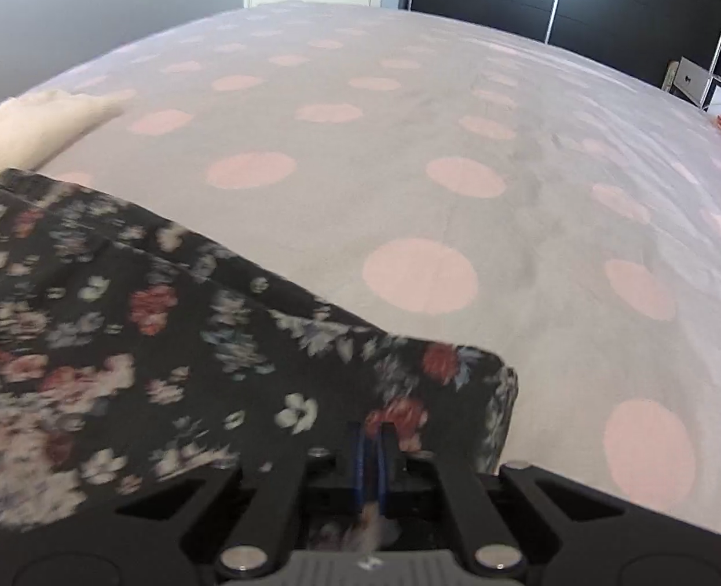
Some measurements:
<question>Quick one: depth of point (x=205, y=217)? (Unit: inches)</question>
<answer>I'd say 11.1 inches.</answer>
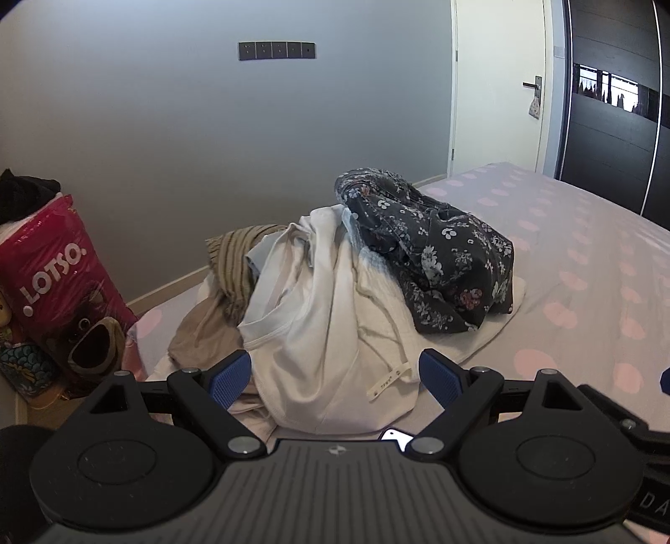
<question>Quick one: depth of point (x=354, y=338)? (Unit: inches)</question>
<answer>I'd say 11.4 inches.</answer>
